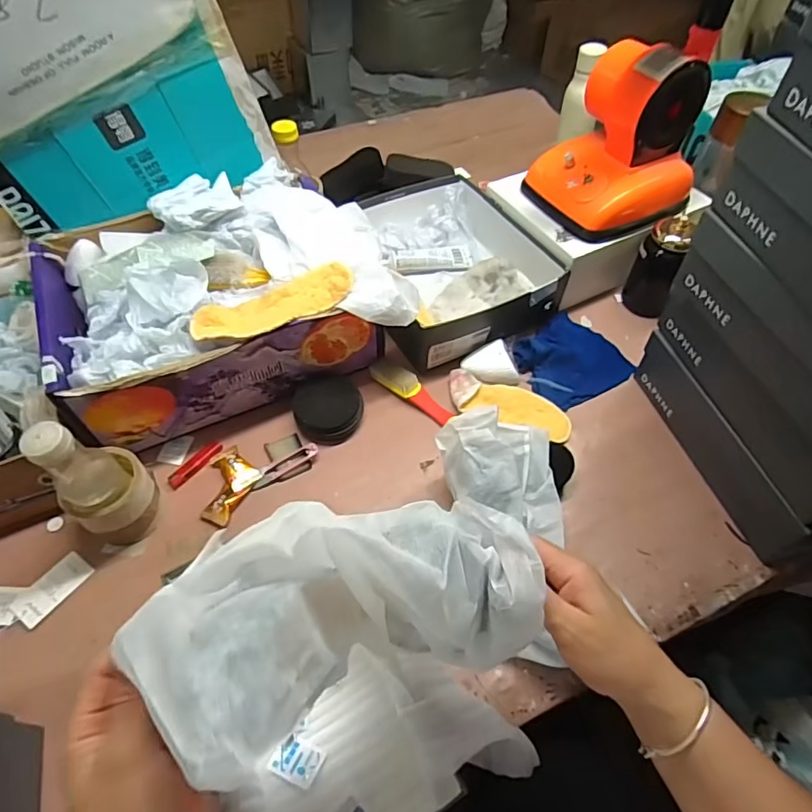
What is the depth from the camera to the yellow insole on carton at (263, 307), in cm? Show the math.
Opposite edges: (189, 333), (353, 278)
Real span across the view ≈ 21.3 cm
Apparent span = sqrt((353 - 189)^2 + (333 - 278)^2) = 173 px
Focal length ≈ 530 px
Distance = focal length * real span / apparent span = 530 * 21.3 / 173 = 65.3 cm
